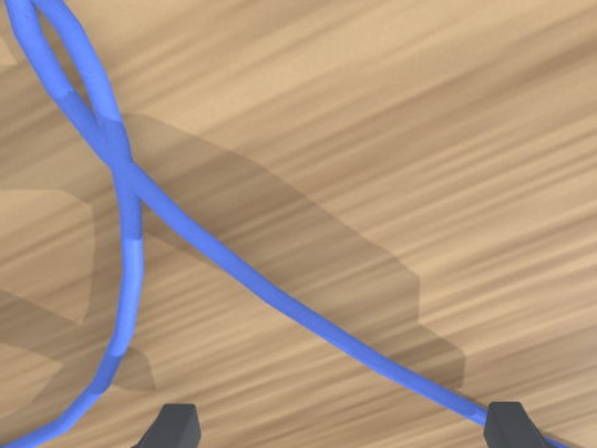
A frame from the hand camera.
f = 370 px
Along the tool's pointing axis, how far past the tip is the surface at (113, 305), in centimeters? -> about 0.8 centimeters
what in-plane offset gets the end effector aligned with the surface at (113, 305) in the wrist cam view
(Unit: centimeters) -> 6.0 centimeters to the left; 3.1 centimeters up
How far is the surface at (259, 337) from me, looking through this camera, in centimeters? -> about 10.0 centimeters
